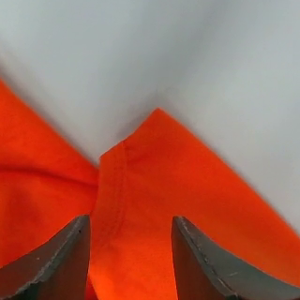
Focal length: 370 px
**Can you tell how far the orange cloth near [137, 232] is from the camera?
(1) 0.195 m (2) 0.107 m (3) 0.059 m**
(1)

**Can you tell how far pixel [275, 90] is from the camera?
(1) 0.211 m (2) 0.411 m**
(1)

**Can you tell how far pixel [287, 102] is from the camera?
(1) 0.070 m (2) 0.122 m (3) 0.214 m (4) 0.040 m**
(3)

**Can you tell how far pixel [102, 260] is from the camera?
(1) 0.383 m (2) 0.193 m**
(2)

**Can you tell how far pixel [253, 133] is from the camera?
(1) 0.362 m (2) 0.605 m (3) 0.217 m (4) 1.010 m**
(3)

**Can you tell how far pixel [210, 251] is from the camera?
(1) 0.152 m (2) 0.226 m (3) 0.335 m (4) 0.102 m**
(4)

